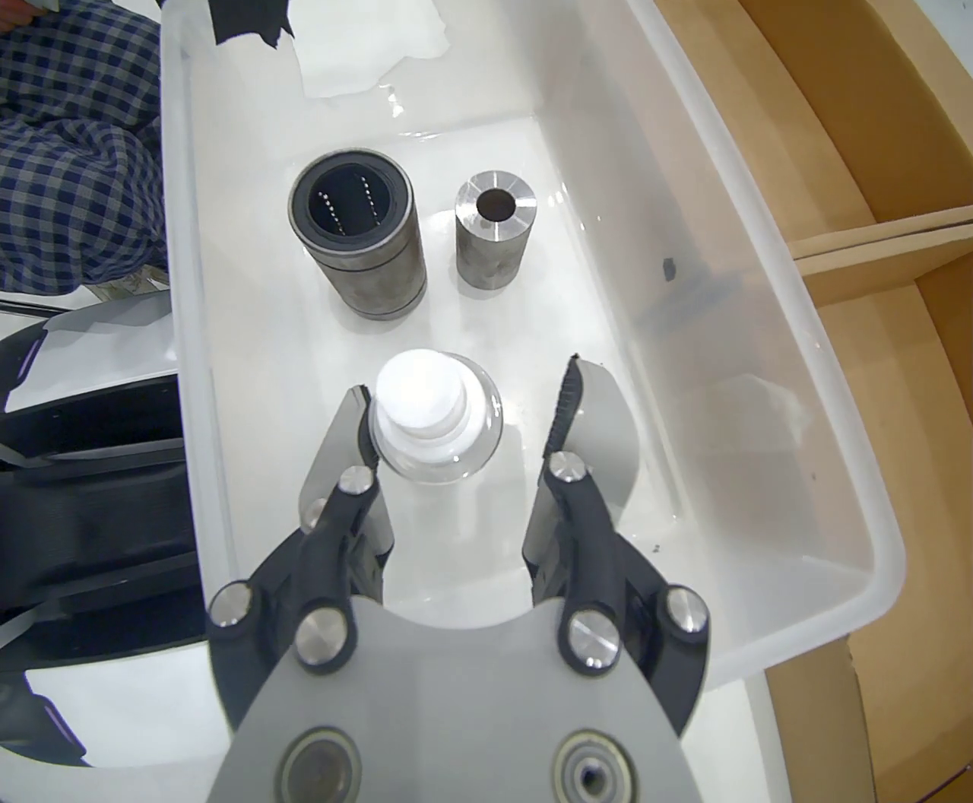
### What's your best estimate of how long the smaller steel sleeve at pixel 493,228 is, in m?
0.059 meters, roughly.

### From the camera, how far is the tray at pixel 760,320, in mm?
Looks like 120 millimeters.

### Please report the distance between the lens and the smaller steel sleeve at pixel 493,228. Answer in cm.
16.6 centimeters, roughly.

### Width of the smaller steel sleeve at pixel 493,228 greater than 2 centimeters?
yes

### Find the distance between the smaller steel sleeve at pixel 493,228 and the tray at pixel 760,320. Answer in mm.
Estimated: 113 millimeters.

